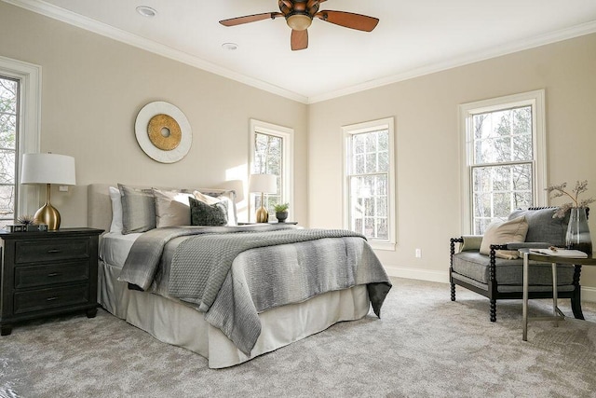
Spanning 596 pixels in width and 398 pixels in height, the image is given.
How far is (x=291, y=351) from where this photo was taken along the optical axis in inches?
93.7

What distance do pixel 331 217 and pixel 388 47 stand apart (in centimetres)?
265

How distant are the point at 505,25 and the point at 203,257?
380 centimetres

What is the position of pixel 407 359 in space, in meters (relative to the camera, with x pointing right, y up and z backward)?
(0.67, -0.98, -2.27)

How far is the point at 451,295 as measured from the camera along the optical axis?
148 inches

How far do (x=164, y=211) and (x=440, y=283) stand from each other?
11.1 ft

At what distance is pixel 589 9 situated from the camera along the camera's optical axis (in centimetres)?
352

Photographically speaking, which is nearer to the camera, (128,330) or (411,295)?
(128,330)

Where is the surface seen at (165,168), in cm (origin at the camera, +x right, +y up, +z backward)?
(-154, 36, -430)

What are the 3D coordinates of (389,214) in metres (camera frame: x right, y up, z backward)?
(1.30, -0.22, -5.25)

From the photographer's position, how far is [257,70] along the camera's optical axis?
5.02m

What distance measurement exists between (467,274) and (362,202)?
2429 millimetres

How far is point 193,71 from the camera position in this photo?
462 centimetres

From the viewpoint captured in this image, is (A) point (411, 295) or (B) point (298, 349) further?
(A) point (411, 295)

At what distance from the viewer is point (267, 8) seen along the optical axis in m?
3.49

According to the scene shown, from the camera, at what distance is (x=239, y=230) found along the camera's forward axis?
316 centimetres

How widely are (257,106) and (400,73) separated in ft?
6.80

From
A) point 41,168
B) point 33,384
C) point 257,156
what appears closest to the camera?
point 33,384

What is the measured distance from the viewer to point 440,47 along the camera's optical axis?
14.2ft

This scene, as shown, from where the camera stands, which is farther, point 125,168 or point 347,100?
point 347,100

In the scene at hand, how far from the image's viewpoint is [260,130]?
5.49m

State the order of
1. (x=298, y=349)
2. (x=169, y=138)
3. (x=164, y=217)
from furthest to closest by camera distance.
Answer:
(x=169, y=138) → (x=164, y=217) → (x=298, y=349)

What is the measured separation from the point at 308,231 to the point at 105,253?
1.91m
